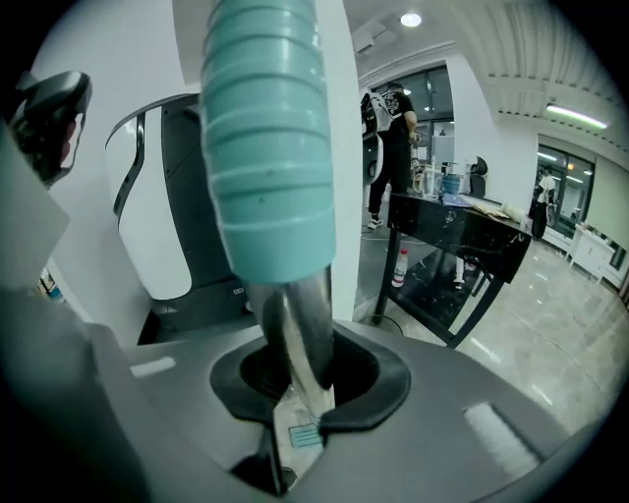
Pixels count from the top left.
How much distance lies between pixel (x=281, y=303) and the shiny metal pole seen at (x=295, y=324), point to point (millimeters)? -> Straight line: 13 millimetres.
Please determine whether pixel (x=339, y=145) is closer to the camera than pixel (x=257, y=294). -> No
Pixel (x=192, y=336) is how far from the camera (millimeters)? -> 535 millimetres from the camera.
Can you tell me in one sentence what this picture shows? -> A fisheye view of a bright indoor room shows a ribbed teal handle with a metal shaft up close, with a black table, a bottle with a red cap and a person in dark clothes in the background.
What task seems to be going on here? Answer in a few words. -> Possibly handling a teal-gripped metal tool
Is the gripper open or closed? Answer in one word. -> Unclear
